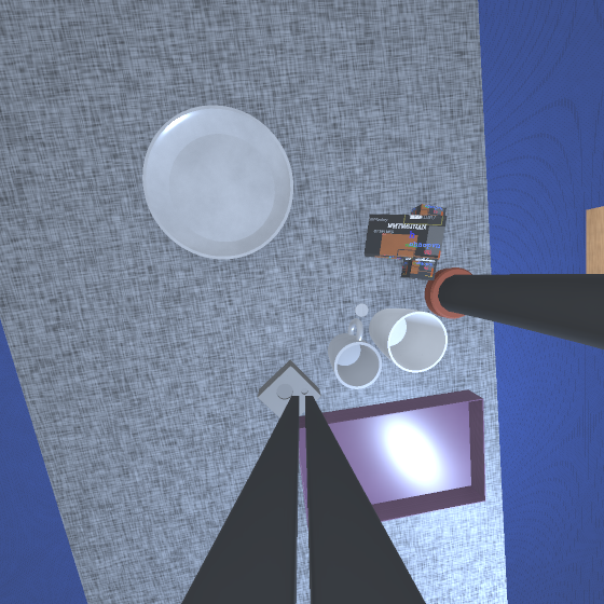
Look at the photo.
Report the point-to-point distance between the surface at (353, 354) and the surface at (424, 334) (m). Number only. 0.121
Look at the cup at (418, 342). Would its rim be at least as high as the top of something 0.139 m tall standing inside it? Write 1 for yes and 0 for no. 0
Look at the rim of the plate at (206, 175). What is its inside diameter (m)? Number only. 0.213
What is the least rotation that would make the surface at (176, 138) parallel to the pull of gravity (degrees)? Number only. 59
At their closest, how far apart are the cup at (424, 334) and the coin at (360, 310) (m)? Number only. 0.013
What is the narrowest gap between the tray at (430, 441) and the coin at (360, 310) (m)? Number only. 0.169
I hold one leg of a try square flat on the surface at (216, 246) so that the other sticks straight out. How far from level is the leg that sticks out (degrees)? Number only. 61
